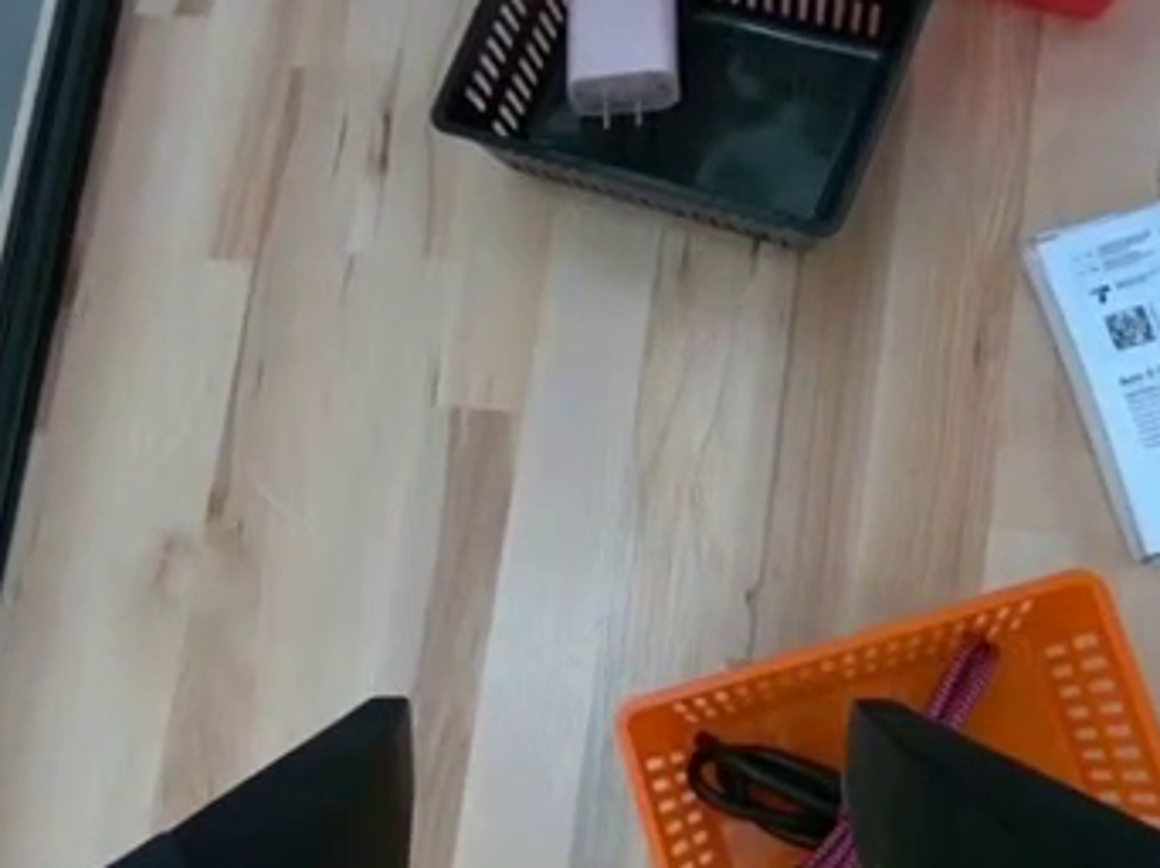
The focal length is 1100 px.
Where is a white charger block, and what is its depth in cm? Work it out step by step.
Position in the image: (622, 8)
Edge pixels: (569, 46), (677, 41)
Span in pixels = sqrt((677 - 569)^2 + (46 - 41)^2) = 108 px
Real span: about 4.1 cm
Depth = focal length * real span / span in pixels = 1100 * 4.1 / 108 = 41.8 cm
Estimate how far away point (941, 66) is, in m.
0.416
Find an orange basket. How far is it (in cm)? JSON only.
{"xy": [1066, 713], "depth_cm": 36.5}
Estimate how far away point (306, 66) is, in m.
0.486
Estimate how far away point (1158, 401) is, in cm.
36.6
